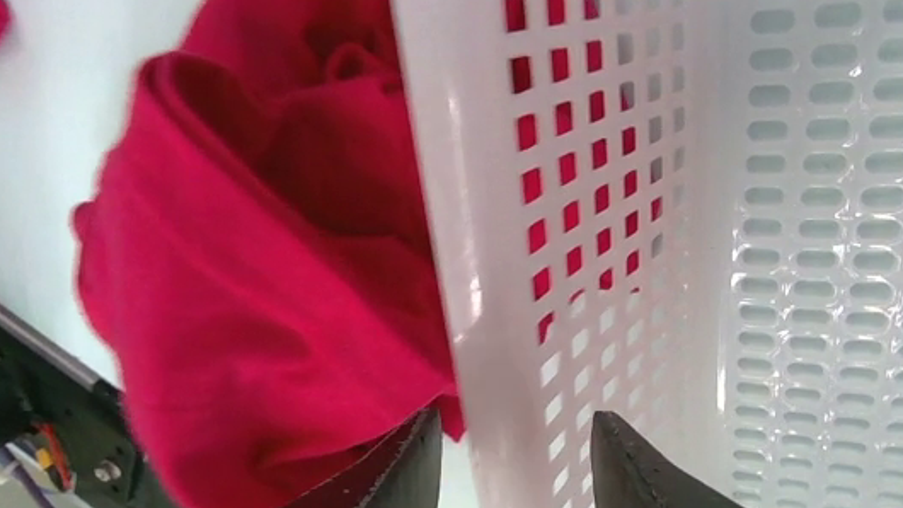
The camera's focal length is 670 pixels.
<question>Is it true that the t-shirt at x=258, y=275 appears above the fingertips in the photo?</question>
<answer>Yes.</answer>
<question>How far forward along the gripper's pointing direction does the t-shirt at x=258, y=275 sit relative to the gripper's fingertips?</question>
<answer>About 0.033 m.</answer>
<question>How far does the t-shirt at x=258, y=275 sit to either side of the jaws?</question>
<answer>Left by 0.062 m.</answer>
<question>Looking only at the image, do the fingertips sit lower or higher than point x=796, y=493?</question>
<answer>Higher.</answer>
